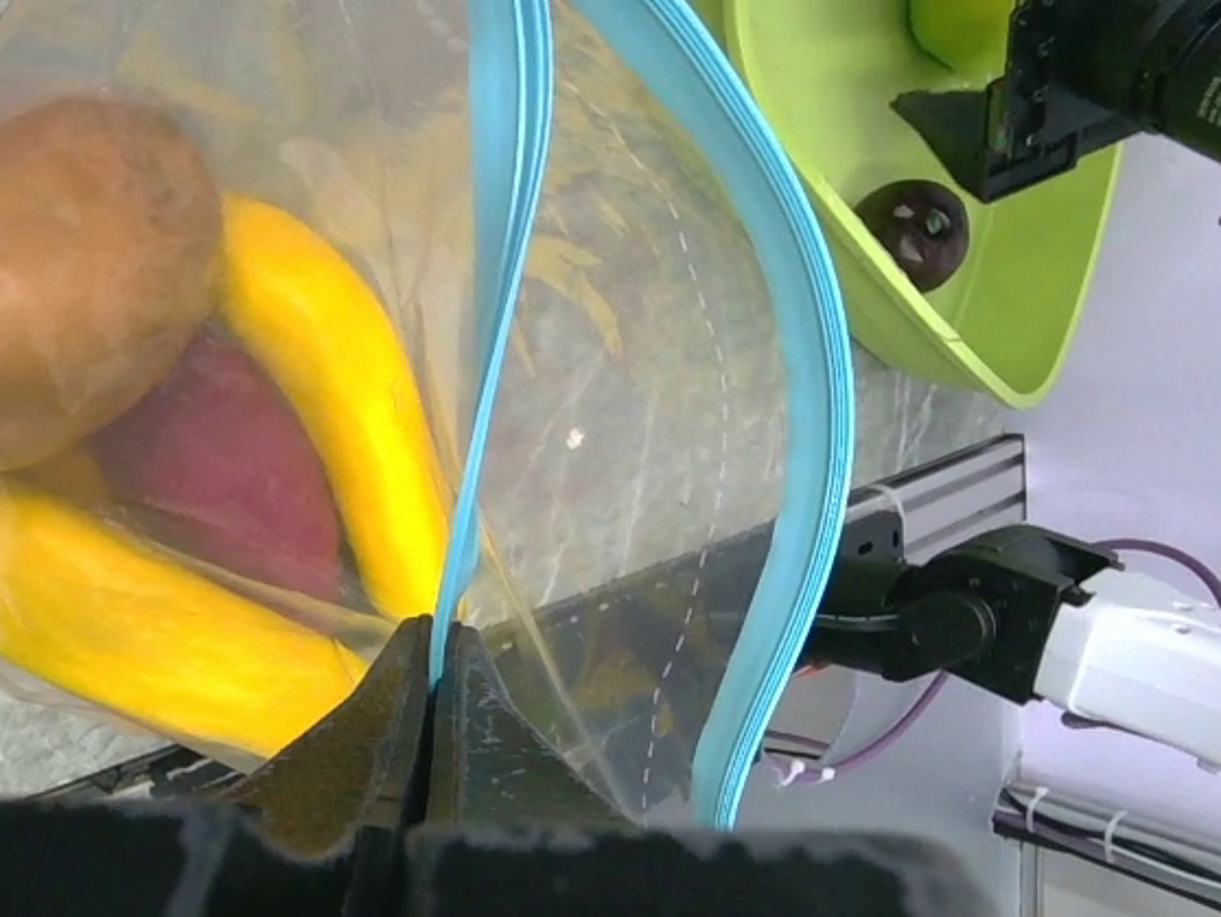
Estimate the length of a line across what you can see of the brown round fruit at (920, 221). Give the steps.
Real size ≈ 5.6 cm
Edge pixels: (892, 185), (957, 267)
Apparent size = √((957 − 892)² + (267 − 185)²) = 105 px
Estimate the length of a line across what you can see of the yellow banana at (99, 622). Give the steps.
Real size ≈ 3.6 cm
Edge pixels: (66, 688), (139, 546)
Apparent size = √((139 − 66)² + (688 − 546)²) = 160 px
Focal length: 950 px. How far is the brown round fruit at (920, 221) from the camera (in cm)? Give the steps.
Distance = focal length × real size ÷ apparent size = 950 × 5.6 ÷ 105 = 50.7 cm
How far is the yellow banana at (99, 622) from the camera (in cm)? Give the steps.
Distance = focal length × real size ÷ apparent size = 950 × 3.6 ÷ 160 = 21.4 cm
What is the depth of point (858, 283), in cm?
45.7
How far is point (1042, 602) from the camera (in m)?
0.411
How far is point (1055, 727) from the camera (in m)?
0.739
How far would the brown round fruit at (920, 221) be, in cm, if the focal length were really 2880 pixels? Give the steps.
Distance = focal length × real size ÷ apparent size = 2880 × 5.6 ÷ 105 = 153.6 cm
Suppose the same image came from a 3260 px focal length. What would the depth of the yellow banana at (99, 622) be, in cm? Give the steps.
Distance = focal length × real size ÷ apparent size = 3260 × 3.6 ÷ 160 = 73.3 cm
